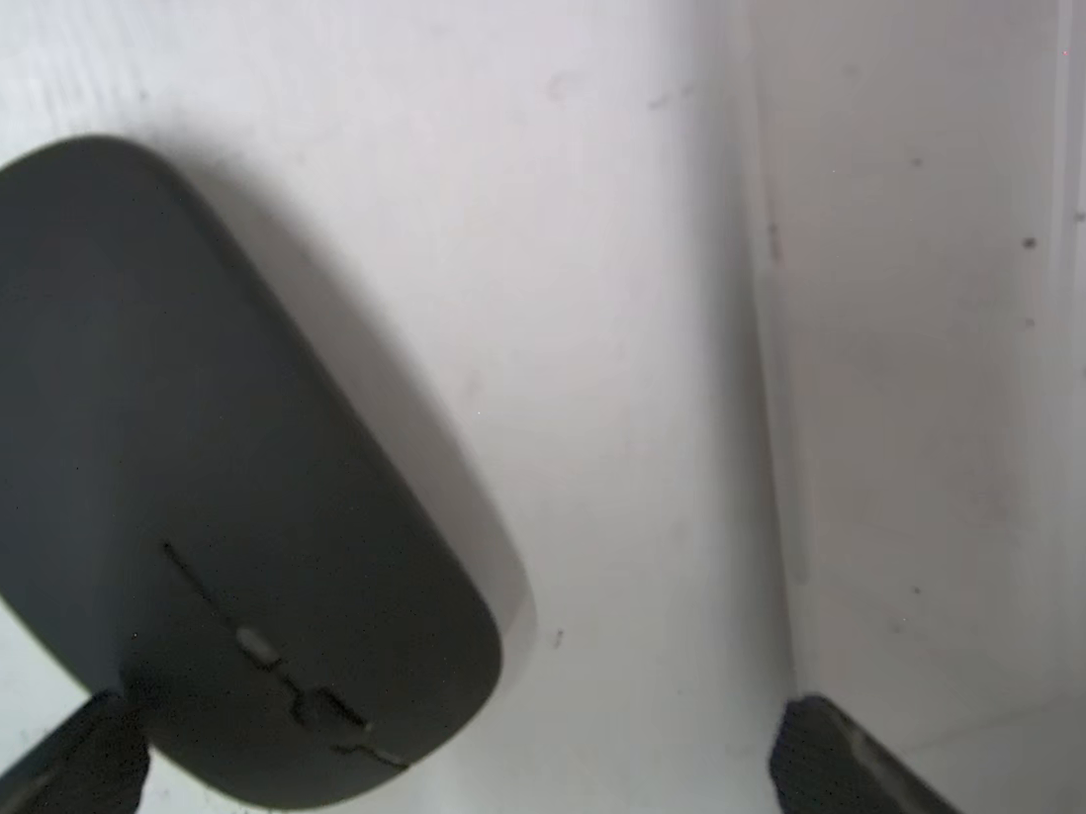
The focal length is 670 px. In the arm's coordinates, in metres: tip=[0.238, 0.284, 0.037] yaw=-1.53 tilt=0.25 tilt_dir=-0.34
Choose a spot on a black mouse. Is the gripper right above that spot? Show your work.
Black mouse: at (159, 461)
Where the gripper would land: (445, 689)
Offset right in the picture: about -0.039 m
Offset up in the picture: about 0.038 m
Picture right, in the arm's axes = (cos(yaw), sin(yaw)) = (cos(-1.53), sin(-1.53)) = (0.041, -0.999)
Picture up, in the arm's axes = (-sin(yaw), cos(yaw)) = (0.999, 0.041)
Move = offset right * picture right + offset up * picture up = -0.039 * (0.041, -0.999) + 0.038 * (0.999, 0.041) = (0.036, 0.041) m
New position = tip + move = (0.238, 0.284) + (0.036, 0.041) = (0.274, 0.325) m
Distance to move = sqrt(0.036^2 + 0.041^2) = 0.055 m
Lined up (within 0.02 m)? 0.055 >= 0.02, so no
